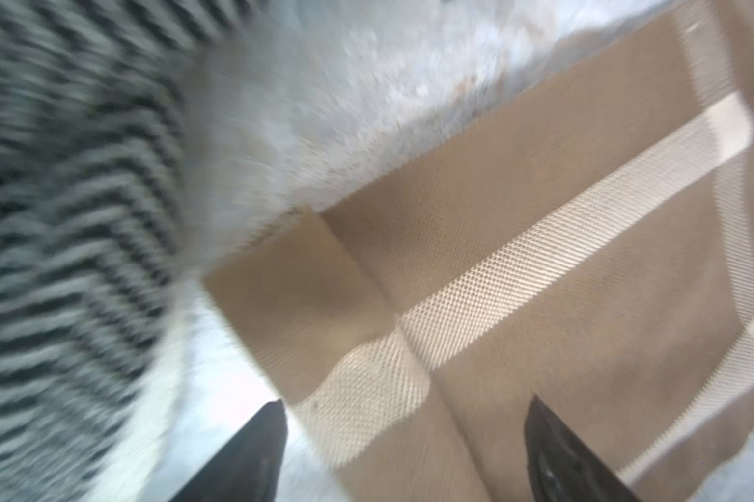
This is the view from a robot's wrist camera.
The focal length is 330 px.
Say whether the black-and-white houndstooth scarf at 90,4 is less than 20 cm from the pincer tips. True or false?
true
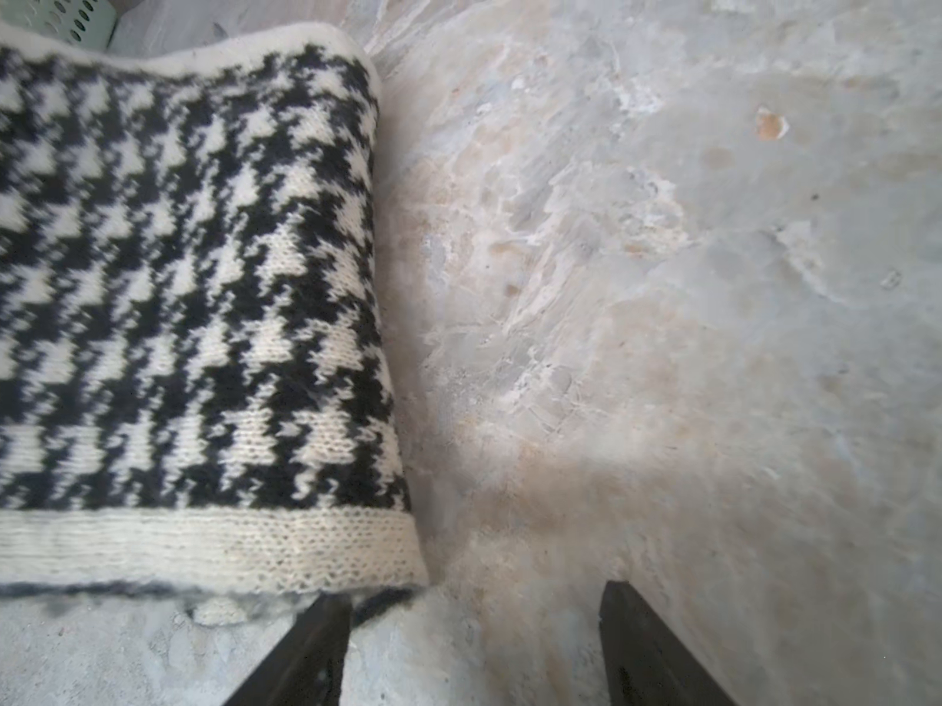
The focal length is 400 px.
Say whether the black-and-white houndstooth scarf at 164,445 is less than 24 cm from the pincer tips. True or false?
true
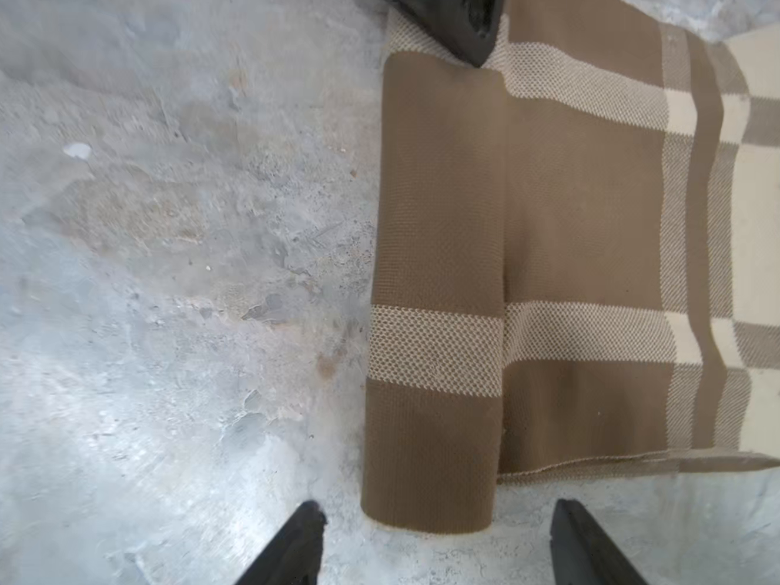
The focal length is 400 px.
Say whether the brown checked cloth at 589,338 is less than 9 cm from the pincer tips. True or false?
false
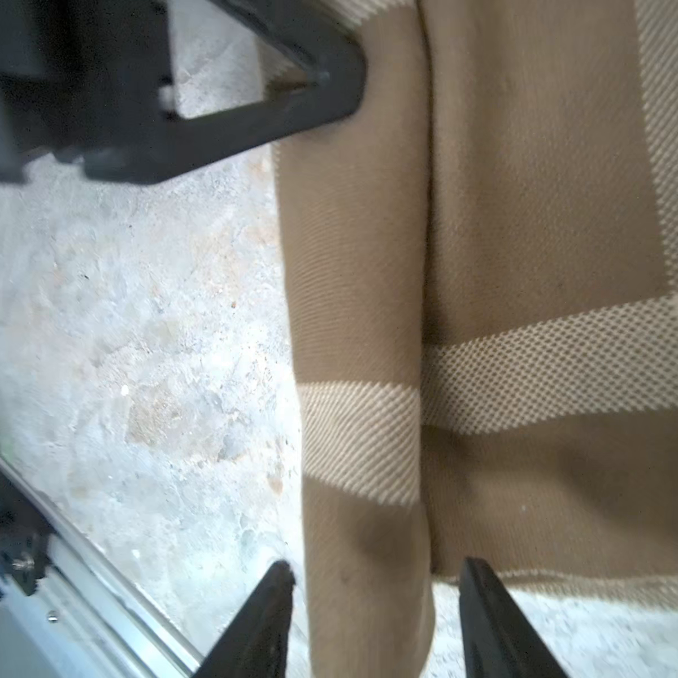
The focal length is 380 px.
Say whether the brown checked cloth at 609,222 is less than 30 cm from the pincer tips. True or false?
true
